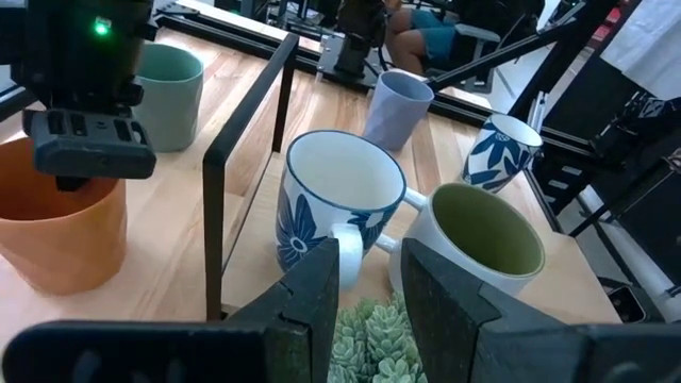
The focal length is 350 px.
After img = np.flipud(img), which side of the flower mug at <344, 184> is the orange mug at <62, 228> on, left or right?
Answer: left
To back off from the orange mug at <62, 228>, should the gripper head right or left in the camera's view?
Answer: right
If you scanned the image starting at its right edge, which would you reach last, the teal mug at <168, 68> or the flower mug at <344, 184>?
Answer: the teal mug
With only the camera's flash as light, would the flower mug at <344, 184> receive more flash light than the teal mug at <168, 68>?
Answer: yes
